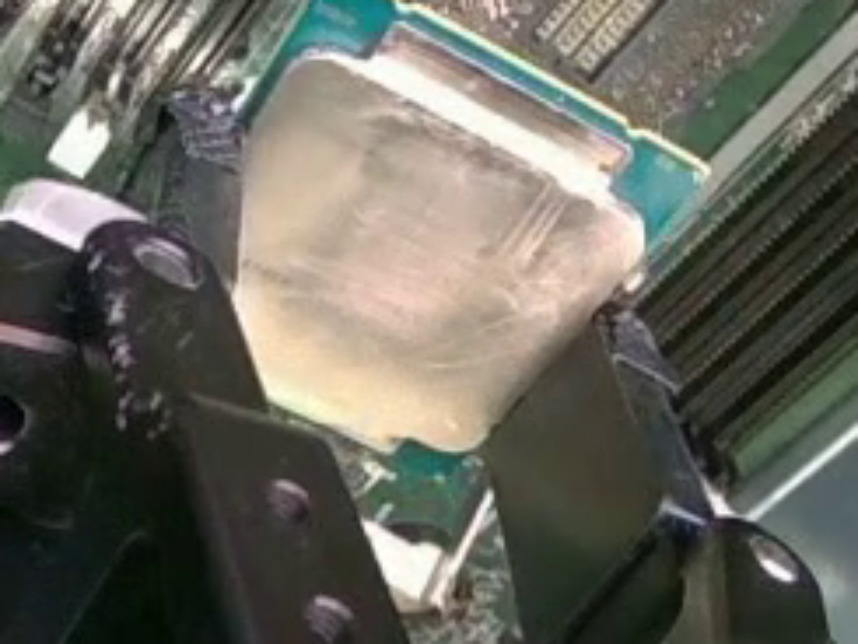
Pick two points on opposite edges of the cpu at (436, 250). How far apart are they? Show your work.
Actual size: about 4.1 cm
Endpoints: (244, 144), (575, 327)
Size in pixels = sqrt((575 - 244)^2 + (327 - 144)^2) = 378 px
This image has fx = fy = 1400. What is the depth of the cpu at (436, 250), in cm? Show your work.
Distance from the camera = focal length * actual size / size in pixels = 1400 * 4.1 / 378 = 15.2 cm
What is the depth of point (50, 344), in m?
0.108
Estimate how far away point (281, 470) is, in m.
0.090
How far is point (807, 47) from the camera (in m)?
0.222
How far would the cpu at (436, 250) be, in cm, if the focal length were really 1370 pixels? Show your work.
Distance from the camera = focal length * actual size / size in pixels = 1370 * 4.1 / 378 = 14.9 cm
